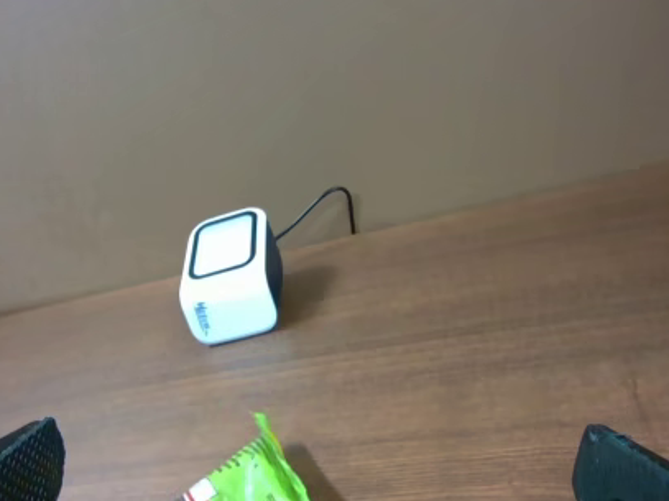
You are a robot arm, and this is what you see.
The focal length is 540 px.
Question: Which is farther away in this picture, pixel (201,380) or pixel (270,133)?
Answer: pixel (270,133)

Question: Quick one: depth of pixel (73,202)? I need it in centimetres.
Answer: 67.8

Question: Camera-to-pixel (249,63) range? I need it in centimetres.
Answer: 56.3

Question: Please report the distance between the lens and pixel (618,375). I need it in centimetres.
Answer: 32.8

